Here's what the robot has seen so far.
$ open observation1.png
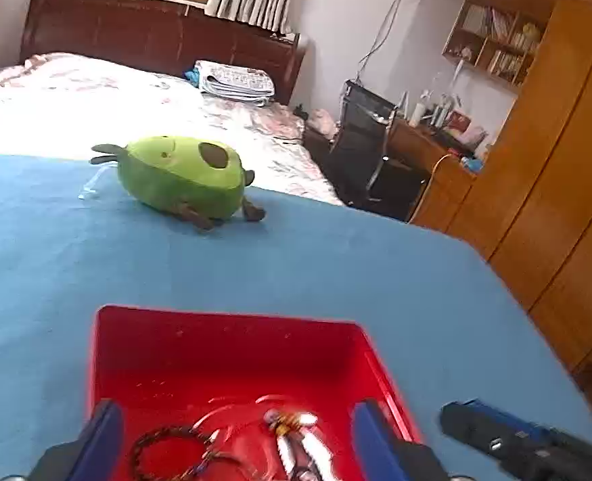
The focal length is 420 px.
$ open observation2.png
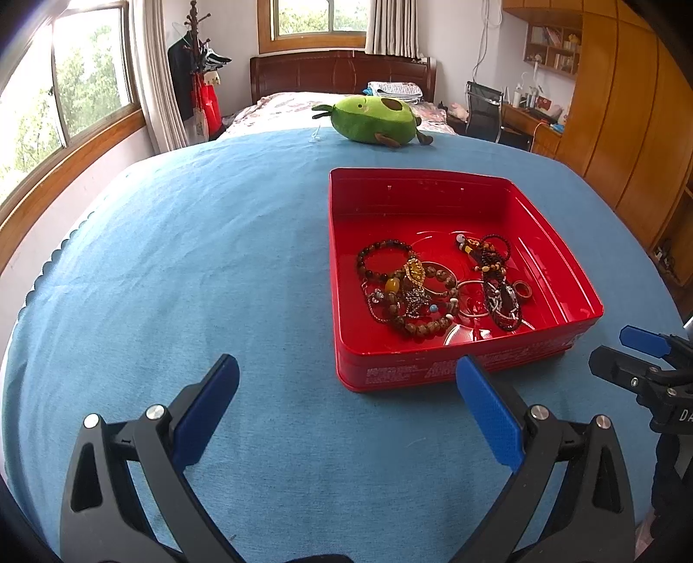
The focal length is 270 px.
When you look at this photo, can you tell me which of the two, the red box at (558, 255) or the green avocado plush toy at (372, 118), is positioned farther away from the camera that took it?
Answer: The green avocado plush toy.
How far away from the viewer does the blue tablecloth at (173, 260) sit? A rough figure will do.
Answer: Approximately 28 centimetres.
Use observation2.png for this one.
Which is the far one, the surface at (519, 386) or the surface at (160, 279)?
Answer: The surface at (160, 279).
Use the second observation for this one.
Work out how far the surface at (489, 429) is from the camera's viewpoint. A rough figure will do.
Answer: Approximately 7 centimetres.
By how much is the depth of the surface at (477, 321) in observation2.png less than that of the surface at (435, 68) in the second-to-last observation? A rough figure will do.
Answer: 282 centimetres.
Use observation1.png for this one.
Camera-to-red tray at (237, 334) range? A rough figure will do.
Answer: Approximately 36 centimetres.
